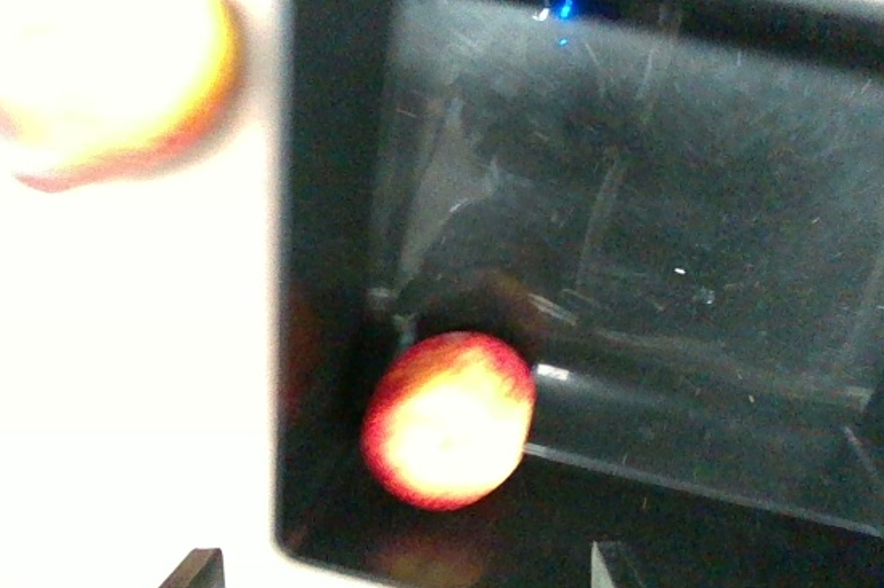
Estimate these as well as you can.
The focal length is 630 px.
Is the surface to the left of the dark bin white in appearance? Yes, the surface to the left of the bin appears white.
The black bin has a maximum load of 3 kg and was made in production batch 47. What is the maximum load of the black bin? 3 kg
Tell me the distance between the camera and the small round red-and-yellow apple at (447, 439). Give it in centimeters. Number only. 26.6
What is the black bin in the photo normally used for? Holding or storing items
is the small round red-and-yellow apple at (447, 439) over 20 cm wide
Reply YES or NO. NO.
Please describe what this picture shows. The picture shows a red-and-yellow apple inside a black bin, with another similar, overexposed fruit partly visible on a white surface at the upper left and two gripper tips at the bottom edge.
